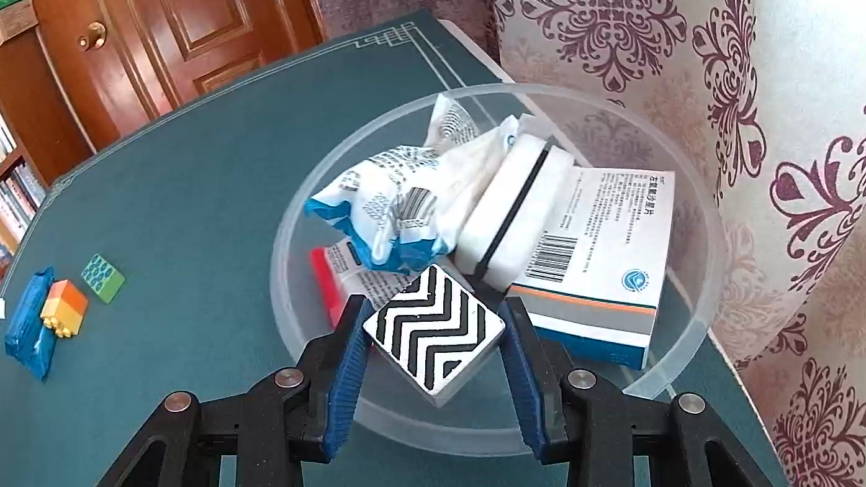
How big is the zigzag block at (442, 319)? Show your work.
Physical size ≈ 2.9 cm
Edge pixels: (398, 364), (472, 291)
Size in the image = √((472 - 398)² + (364 - 291)²) = 104 px
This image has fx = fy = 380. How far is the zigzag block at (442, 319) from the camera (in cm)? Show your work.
Distance = focal length · physical size / size in the image = 380 · 2.9 / 104 = 10.6 cm
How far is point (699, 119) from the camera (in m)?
0.210
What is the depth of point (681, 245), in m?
0.151
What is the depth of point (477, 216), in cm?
14.6
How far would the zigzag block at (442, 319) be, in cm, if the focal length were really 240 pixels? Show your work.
Distance = focal length · physical size / size in the image = 240 · 2.9 / 104 = 6.7 cm
